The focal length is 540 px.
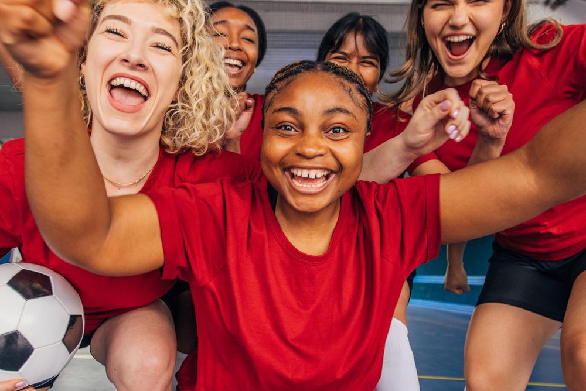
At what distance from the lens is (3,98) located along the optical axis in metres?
18.7

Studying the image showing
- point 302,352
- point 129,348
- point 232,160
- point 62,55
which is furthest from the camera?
point 232,160

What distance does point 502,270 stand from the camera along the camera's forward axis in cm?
184

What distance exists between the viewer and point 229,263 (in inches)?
49.8

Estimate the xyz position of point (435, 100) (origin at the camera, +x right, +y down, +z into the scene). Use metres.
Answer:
(0.36, -0.23, 1.40)

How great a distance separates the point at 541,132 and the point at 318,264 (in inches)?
22.0

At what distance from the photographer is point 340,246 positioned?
1344 mm

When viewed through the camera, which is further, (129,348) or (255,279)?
(129,348)

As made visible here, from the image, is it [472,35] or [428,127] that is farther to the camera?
[472,35]

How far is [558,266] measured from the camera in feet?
5.70

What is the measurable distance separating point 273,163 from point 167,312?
74 cm

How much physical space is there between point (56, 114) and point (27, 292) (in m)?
0.75

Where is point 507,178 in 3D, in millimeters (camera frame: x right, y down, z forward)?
(458, -32, 1184)

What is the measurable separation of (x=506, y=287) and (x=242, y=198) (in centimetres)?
98

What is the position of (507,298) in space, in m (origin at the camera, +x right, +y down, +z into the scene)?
(0.69, 0.34, 1.76)

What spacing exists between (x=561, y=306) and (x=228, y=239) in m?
1.13

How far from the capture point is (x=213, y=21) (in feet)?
7.86

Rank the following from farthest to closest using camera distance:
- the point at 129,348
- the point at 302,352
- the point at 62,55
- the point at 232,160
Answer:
the point at 232,160 → the point at 129,348 → the point at 302,352 → the point at 62,55

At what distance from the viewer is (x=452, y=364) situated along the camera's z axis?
15.2 feet

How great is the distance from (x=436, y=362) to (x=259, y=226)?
12.8 feet

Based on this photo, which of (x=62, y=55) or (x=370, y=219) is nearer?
(x=62, y=55)

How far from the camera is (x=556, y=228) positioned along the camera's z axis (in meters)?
1.61

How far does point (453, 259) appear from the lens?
236cm
